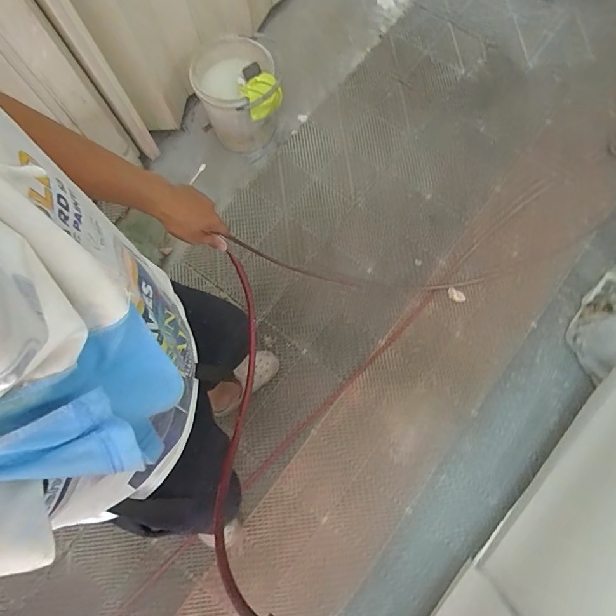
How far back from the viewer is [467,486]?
1.330 m

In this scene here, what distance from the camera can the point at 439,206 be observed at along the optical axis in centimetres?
159.3

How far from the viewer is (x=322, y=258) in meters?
1.545

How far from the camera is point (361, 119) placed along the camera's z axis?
1.696 meters

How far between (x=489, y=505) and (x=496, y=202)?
1.112 m

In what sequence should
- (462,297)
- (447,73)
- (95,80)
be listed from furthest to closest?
(447,73)
(462,297)
(95,80)

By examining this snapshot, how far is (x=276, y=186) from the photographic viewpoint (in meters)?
1.605

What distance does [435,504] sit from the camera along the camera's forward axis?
1319mm

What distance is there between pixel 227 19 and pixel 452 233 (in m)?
1.160

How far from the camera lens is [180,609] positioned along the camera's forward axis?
1.274 meters

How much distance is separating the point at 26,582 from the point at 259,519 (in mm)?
722

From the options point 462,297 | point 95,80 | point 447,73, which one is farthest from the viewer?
point 447,73

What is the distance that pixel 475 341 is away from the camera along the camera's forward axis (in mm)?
1466

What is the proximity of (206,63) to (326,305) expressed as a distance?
98.6 cm

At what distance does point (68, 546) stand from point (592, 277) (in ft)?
6.632

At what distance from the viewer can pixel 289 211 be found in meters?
1.582

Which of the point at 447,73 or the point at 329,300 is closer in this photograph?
the point at 329,300

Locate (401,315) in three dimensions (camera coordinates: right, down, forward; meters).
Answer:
(0.343, 0.029, 1.481)

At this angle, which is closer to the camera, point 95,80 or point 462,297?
point 95,80

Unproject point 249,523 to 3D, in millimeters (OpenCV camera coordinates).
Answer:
(-190, 707, 1318)

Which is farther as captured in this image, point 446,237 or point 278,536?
point 446,237

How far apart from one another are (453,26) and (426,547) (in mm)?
2036

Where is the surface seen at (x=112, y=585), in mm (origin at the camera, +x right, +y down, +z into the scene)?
(-625, 889, 1286)
